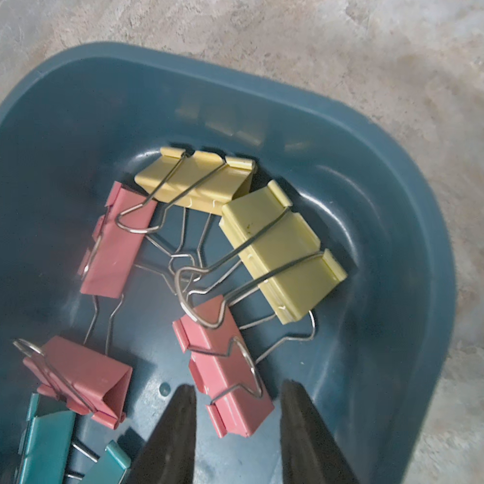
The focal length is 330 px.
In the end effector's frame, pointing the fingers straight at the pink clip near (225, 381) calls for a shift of 1 cm left and 3 cm down.
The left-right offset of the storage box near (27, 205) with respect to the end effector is 9 cm left.
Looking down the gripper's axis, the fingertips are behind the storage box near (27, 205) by 6 cm.
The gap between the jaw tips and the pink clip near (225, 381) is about 4 cm.
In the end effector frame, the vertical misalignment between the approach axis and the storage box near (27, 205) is 3 cm up.
